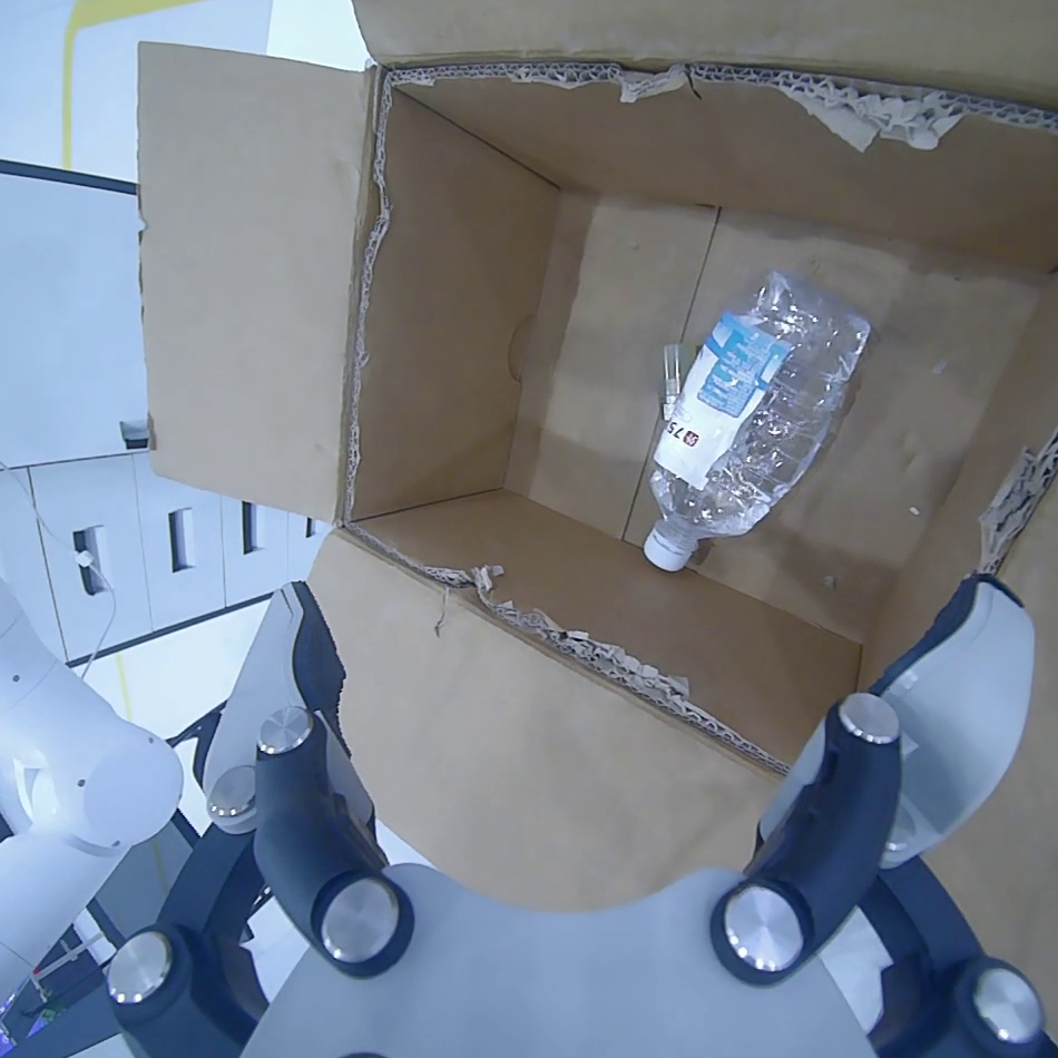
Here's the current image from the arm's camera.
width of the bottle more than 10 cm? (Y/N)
N

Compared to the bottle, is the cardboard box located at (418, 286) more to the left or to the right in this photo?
left

